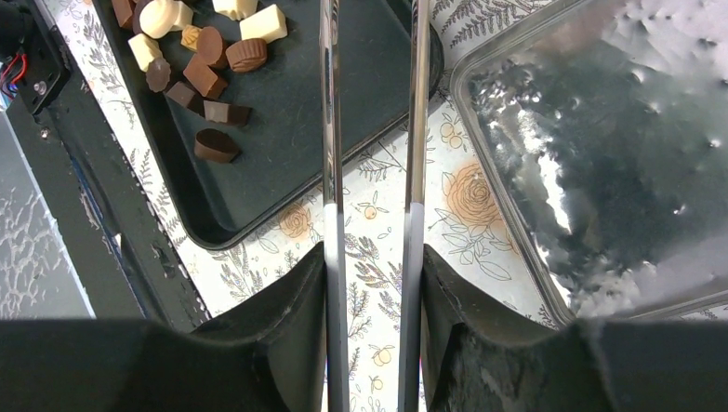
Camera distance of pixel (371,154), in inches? ~11.3 in
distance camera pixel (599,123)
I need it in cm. ~22.6 cm
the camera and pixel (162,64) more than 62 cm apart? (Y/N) N
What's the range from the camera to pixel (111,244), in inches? ~15.6 in
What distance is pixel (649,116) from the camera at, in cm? ~21.6 cm
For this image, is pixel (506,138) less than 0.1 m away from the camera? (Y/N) N
